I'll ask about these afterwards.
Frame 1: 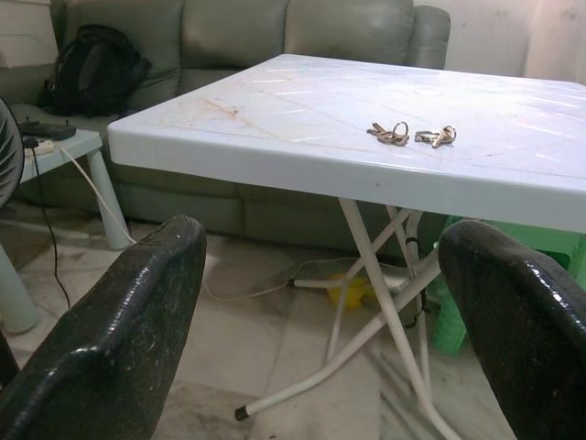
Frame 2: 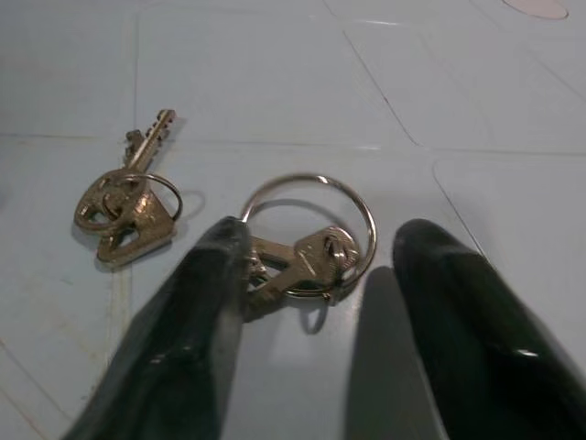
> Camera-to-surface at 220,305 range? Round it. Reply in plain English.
That's 3 inches.
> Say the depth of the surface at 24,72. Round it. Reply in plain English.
Maybe 6 inches.
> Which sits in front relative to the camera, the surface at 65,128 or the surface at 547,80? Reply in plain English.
Should be the surface at 65,128.
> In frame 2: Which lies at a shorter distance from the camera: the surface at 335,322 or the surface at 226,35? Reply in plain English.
It's the surface at 335,322.
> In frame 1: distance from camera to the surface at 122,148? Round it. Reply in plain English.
17 inches or so.
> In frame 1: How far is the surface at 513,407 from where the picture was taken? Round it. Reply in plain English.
It's 3 inches away.
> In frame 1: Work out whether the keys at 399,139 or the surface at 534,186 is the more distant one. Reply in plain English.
The keys at 399,139 are the farther one.
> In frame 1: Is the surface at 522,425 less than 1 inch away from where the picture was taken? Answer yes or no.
No
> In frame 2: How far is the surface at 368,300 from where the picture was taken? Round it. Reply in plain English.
About 4 inches from the camera.
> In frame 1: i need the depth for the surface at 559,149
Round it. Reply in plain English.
It's roughly 17 inches from the lens.
